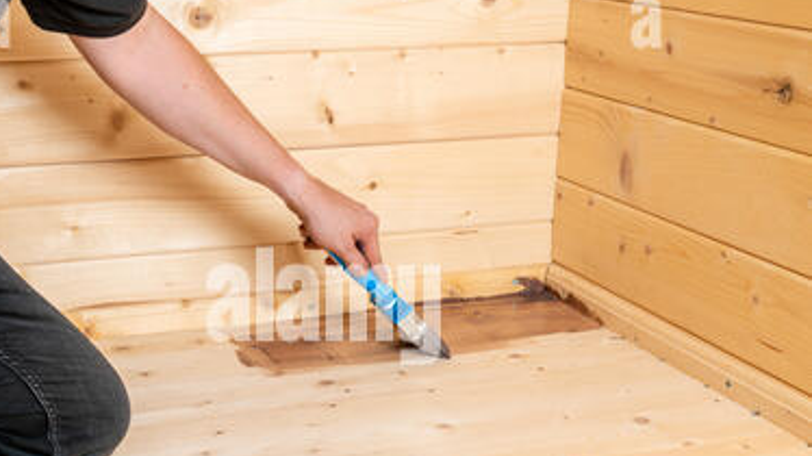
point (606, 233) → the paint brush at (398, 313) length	0.28 m
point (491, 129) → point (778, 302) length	0.43 m
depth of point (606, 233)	2.00 m
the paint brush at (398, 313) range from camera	1.87 m
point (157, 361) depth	1.92 m
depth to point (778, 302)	1.73 m
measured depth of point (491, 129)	2.03 m
